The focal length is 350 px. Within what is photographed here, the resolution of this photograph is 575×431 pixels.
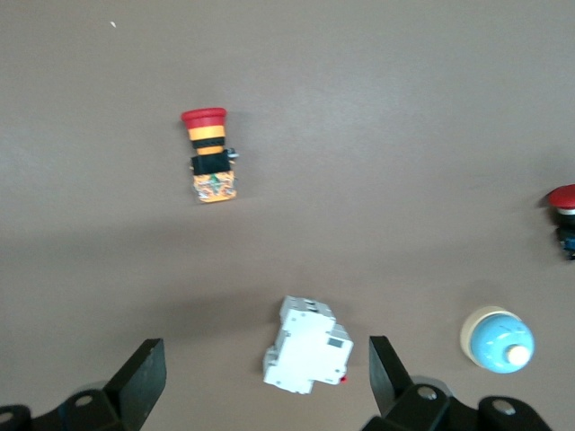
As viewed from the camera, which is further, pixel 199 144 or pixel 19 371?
pixel 19 371

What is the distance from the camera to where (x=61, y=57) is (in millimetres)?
292

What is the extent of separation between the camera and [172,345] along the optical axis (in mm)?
333

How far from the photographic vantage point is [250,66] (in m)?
0.308

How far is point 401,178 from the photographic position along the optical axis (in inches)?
13.20

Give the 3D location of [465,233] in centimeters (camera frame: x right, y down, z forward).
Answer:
(17.8, 1.6, 35.0)

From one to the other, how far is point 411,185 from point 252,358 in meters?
0.230

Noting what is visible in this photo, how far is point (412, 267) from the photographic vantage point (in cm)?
34.9

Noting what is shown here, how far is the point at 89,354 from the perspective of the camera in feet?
1.069

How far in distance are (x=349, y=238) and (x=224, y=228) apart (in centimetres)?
12.0

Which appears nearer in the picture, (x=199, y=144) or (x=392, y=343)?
(x=199, y=144)

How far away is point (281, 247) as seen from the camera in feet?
1.089

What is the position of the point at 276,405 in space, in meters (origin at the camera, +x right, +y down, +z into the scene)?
(-0.013, 0.192, 0.352)

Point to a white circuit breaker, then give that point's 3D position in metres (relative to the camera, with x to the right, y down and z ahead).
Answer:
(305, 347), at (0.015, 0.116, 0.310)

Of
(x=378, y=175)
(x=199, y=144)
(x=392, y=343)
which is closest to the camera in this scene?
(x=199, y=144)

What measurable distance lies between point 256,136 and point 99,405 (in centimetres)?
25.2

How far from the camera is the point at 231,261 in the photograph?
329 millimetres

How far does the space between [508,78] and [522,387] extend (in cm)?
32.9
